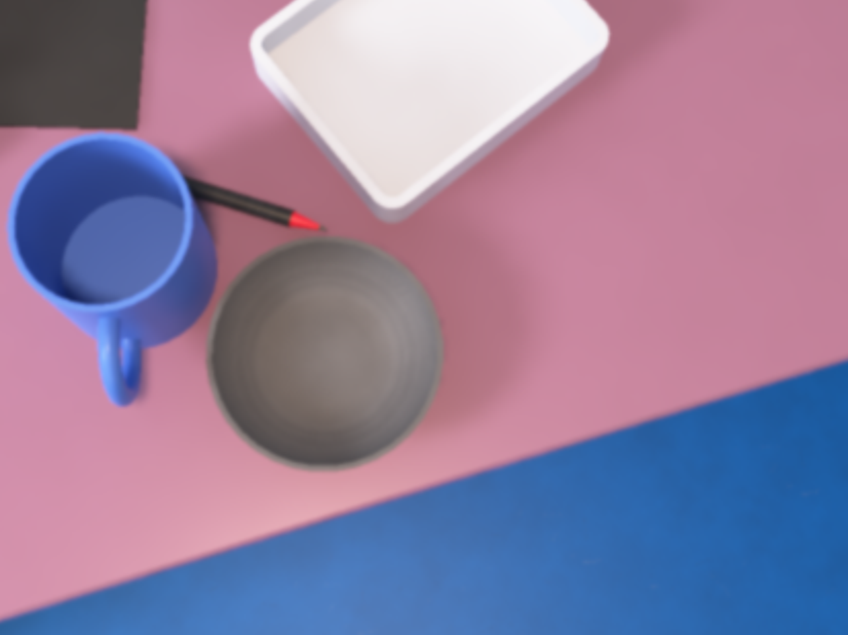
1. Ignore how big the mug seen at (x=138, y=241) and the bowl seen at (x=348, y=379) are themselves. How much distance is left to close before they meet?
Roughly 0.4 inches.
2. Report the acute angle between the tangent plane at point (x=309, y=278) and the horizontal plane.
Roughly 40 deg.
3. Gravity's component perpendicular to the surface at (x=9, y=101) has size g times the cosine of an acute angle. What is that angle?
Roughly 0 deg.
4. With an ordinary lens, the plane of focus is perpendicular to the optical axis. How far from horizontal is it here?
Roughly 11 deg.
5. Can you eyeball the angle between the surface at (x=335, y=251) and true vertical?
Roughly 34 deg.
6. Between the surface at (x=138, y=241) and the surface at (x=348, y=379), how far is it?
Roughly 5.3 inches.
